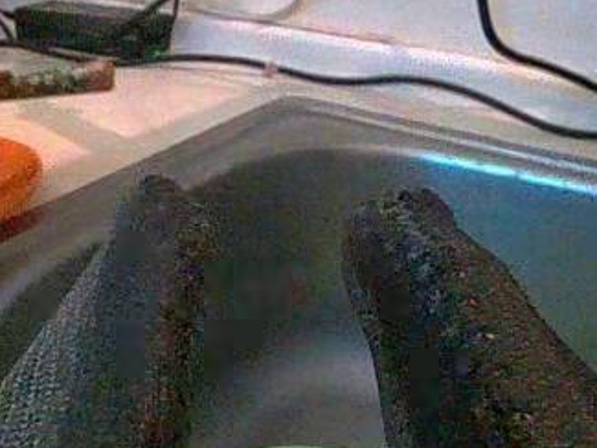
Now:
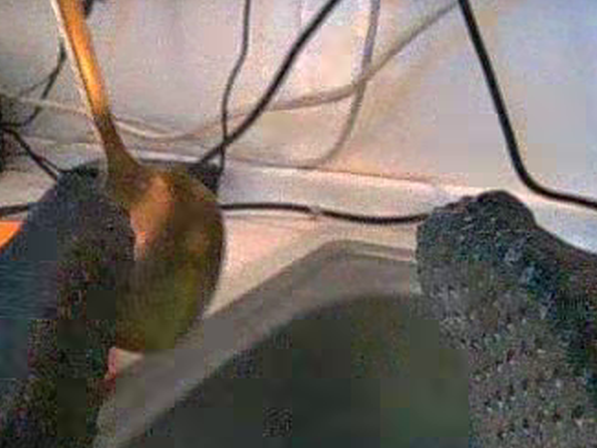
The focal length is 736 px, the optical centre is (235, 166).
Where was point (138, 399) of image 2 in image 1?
[61, 235]
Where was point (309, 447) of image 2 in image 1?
[243, 298]
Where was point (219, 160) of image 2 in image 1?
[172, 9]
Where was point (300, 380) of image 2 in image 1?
[238, 231]
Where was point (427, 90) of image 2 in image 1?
out of view
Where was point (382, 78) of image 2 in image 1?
out of view
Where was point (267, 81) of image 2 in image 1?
out of view
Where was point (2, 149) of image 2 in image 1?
out of view
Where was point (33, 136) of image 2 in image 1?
out of view
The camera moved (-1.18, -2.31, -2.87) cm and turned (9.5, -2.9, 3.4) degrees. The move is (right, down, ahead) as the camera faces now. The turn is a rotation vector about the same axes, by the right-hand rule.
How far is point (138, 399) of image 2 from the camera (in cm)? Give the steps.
Same point in image 1: (61, 235)
Lens distortion: small
With the camera's turn undone = (61, 235) rotated by (-9.5, 2.9, -3.4) degrees = (103, 369)
Disparity in x = 103 - 138 = -35 px
Pixels from centre = 103 - 235 = -132 px
Depth = (focal length * move right - pixels from centre * move ahead) / disparity = (736 * (-1.18) - (-132) * (-2.87)) / (-35) = (-868.48 - 378.84) / (-35) = -1247.32 / (-35) = 35.6 cm
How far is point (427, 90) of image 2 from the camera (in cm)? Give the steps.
Same point in image 1: out of view, so can't triangulate
Estimated depth ~ 57.6 cm
